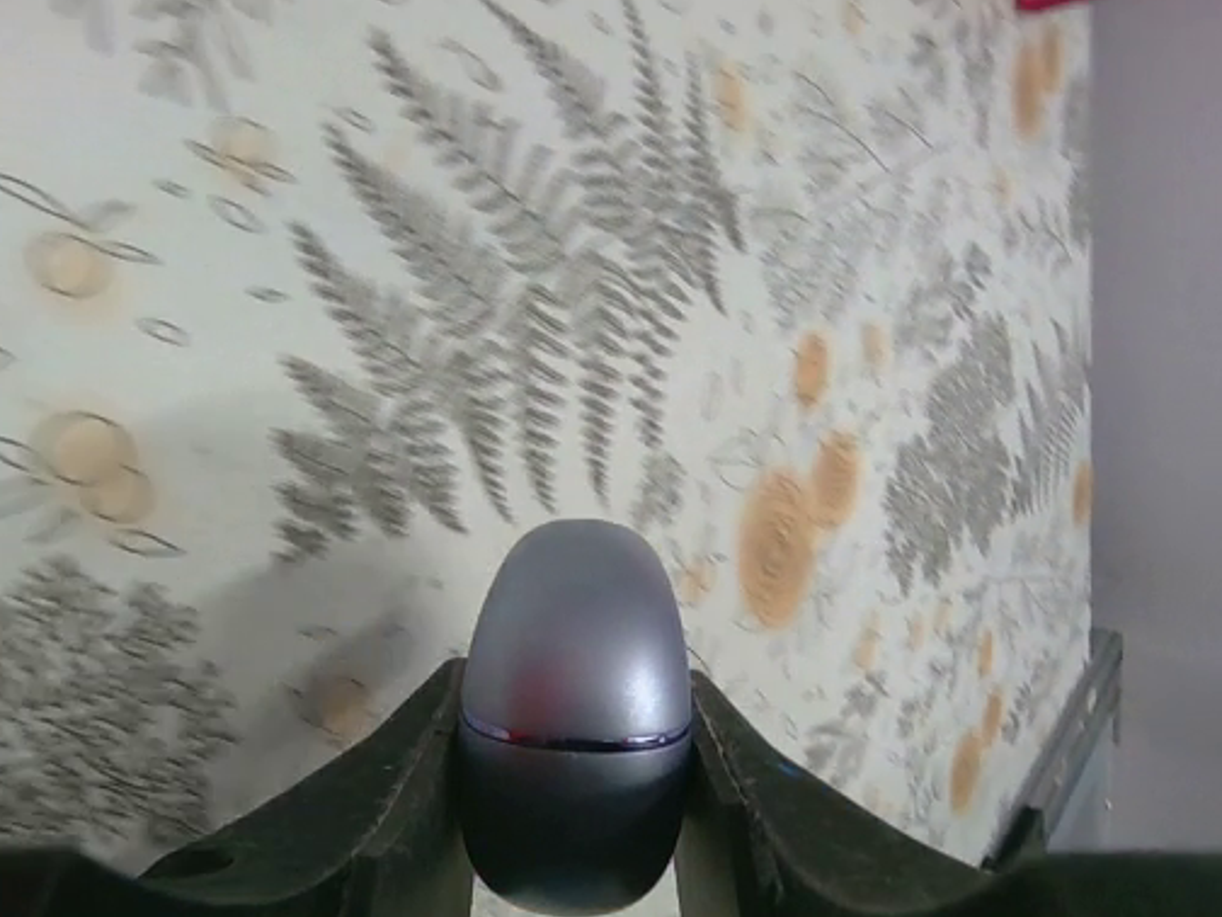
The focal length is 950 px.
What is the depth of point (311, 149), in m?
0.150
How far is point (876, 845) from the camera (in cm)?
8.1
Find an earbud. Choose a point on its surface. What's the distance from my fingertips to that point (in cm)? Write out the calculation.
Where the fingertips would meet: at (576, 687), depth ≈ 14.9 cm
Earbud: at (573, 721), depth ≈ 10.1 cm
Ahead = object depth - fingertip depth = 10.1 - 14.9 = -4.8 cm
Right of the fingertips ≈ 0.0 cm
Down from the fingertips ≈ -0.2 cm
Distance = √(ahead² + right² + down²) = √((-4.8)² + 0.0² + (-0.2)²) = 4.8 cm
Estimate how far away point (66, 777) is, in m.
0.131
